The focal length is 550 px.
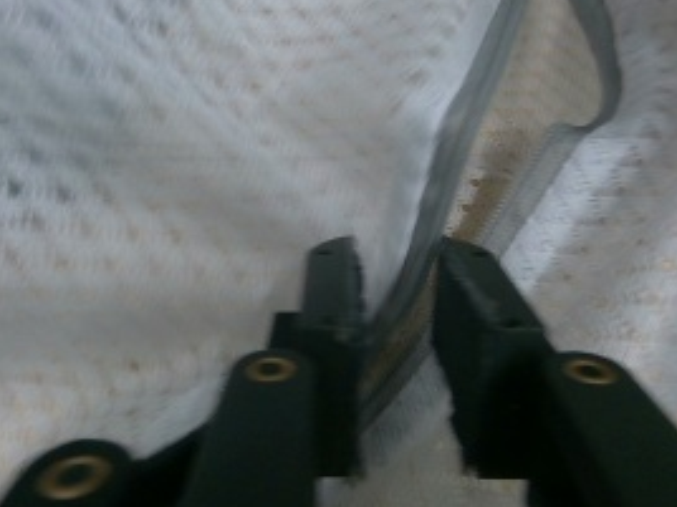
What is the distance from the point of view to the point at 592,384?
6.5 cm

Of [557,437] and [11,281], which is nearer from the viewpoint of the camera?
[557,437]

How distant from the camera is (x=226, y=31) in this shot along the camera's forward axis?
13.4 cm

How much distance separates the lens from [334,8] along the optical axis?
0.138 m

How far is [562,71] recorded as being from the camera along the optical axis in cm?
13.4

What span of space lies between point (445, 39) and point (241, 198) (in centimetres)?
6.6

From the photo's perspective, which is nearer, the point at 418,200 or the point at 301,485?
the point at 301,485

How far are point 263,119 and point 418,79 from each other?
38 millimetres

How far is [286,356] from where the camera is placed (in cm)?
7.1

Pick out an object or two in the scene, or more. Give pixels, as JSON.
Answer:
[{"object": "mesh bag", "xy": [66, 137]}]

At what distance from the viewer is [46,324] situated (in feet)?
0.330

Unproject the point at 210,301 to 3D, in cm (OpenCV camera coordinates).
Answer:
(-2.5, 0.9, 10.8)

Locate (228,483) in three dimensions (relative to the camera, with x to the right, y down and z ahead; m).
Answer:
(-0.011, 0.023, 0.054)

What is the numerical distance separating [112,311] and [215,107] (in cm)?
5.3

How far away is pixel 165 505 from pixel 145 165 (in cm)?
7.5

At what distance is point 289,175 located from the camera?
12.3 centimetres

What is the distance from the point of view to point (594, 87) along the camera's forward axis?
13.5 centimetres

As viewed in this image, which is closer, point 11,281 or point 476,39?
point 11,281
